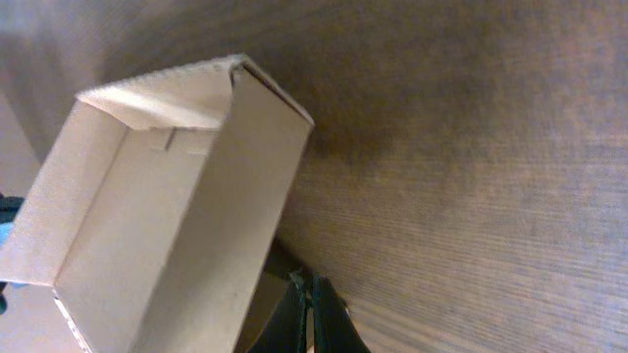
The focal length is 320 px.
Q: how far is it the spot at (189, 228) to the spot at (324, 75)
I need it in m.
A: As the crow flies, the spot at (189, 228) to the spot at (324, 75) is 0.081 meters.
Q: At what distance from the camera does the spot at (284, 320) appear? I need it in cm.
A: The camera sees the spot at (284, 320) at a depth of 6.7 centimeters.
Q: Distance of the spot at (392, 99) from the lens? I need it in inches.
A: The spot at (392, 99) appears at a camera distance of 4.5 inches.
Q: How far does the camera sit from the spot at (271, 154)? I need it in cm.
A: From the viewpoint of this photo, the spot at (271, 154) is 9.8 centimeters away.
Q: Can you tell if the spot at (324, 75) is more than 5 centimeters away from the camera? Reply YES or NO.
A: YES.
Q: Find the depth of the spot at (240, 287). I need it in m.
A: The range from the camera to the spot at (240, 287) is 0.094 meters.
